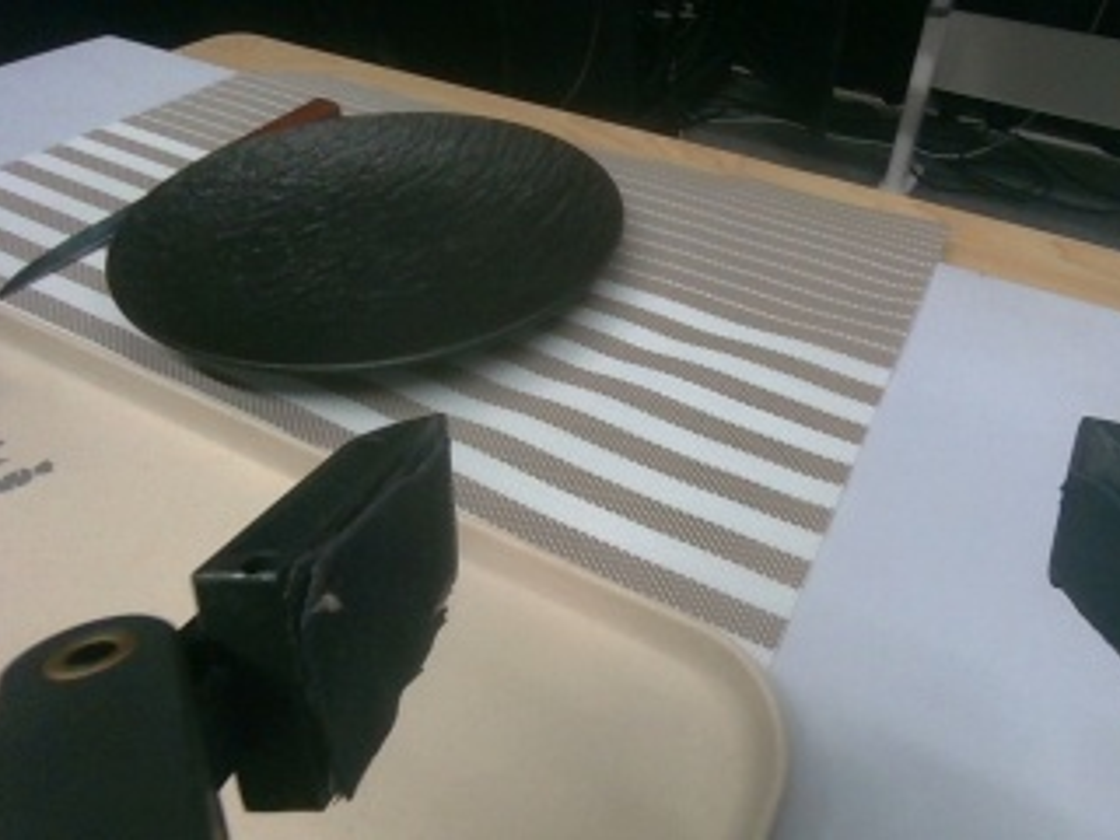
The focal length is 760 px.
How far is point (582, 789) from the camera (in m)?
0.18
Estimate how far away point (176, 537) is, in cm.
22.9
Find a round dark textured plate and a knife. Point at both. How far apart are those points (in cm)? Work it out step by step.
Round dark textured plate: at (365, 239), depth: about 34.1 cm
Knife: at (64, 257), depth: about 33.2 cm
Offset across the image: about 13.0 cm
Depth offset = 34.1 - 33.2 = 0.9 cm
Straight-line distance = sqrt(offset across the image^2 + depth offset^2) = sqrt(13.0^2 + 0.9^2) = 13.0 cm
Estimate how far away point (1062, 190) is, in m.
1.77
